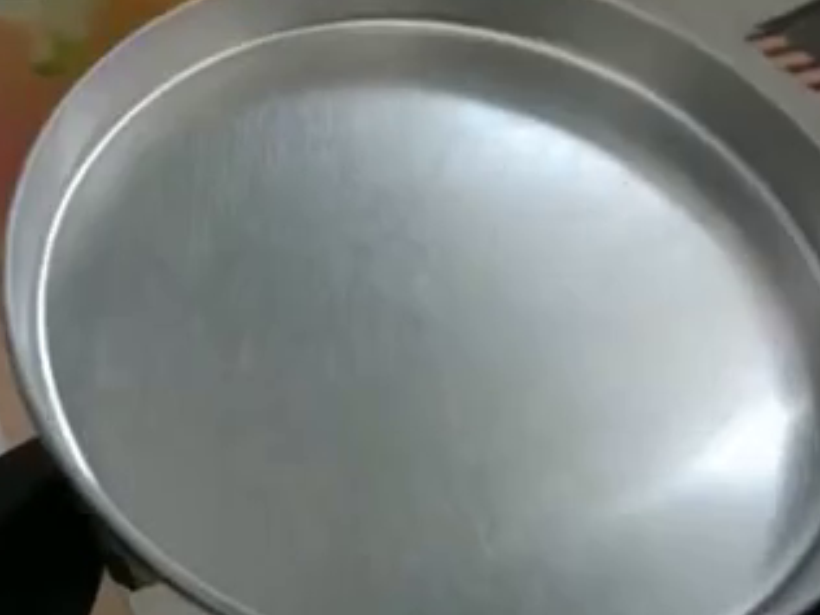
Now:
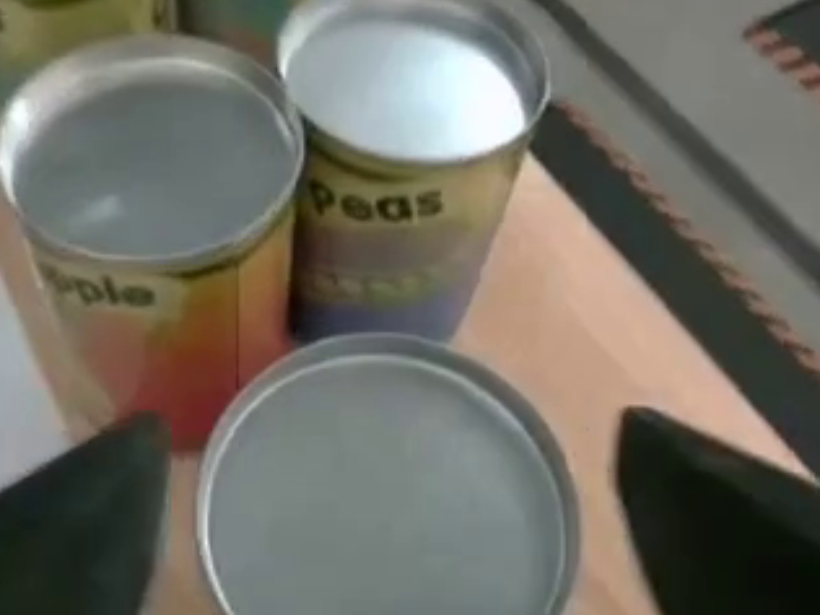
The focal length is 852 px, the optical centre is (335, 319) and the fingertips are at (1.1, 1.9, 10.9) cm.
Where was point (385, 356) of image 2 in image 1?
[434, 24]
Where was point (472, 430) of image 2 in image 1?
[621, 166]
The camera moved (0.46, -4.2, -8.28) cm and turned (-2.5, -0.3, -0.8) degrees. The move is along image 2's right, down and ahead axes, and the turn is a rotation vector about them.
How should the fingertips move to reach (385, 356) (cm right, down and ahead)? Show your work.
Match in image 1: (434, 24)
Lens distortion: small
Without the rotation = (434, 24) rotated by (2.5, 0.3, 0.8) degrees = (445, -17)
Disparity in y = -17 - 356 = -373 px
Pixels from centre = -17 - 319 = -336 px
Depth = (focal length · move down - pixels from centre · move ahead) / disparity = (852 · (-4.2) - (-336) · (-8.28)) / (-373) = (-3578.4 - 2782.08) / (-373) = -6360.48 / (-373) = 17.1 cm
Right of the camera = (x - centre x) · depth / focal length = (385 - 335) · 17.1 / 852 = 1.0 cm
Down from the camera = (y - centre y) · depth / focal length = (356 - 319) · 17.1 / 852 = 0.7 cm
From the fingertips = (right, down, depth) - fingertips = (1.0, 0.7, 17.1) - (1.1, 1.9, 10.9) = (-0.1, -1.2, 6.2) cm
Would closing now pinch that exact spot? no
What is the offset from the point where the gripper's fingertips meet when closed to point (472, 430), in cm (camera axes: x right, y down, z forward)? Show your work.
Match in image 1: (621, 166)
Lens distortion: small
Without the rotation = (621, 166) rotated by (2.5, 0.3, 0.8) degrees = (631, 131)
Disparity in y = 131 - 430 = -299 px
Pixels from centre = 131 - 319 = -188 px
Depth = (focal length · move down - pixels from centre · move ahead) / disparity = (852 · (-4.2) - (-188) · (-8.28)) / (-299) = (-3578.4 - 1556.64) / (-299) = -5135.04 / (-299) = 17.2 cm
Right of the camera = (x - centre x) · depth / focal length = (472 - 335) · 17.2 / 852 = 2.8 cm
Down from the camera = (y - centre y) · depth / focal length = (430 - 319) · 17.2 / 852 = 2.2 cm
From the fingertips = (right, down, depth) - fingertips = (2.8, 2.2, 17.2) - (1.1, 1.9, 10.9) = (1.7, 0.3, 6.3) cm
Would closing now pinch that exact spot? no
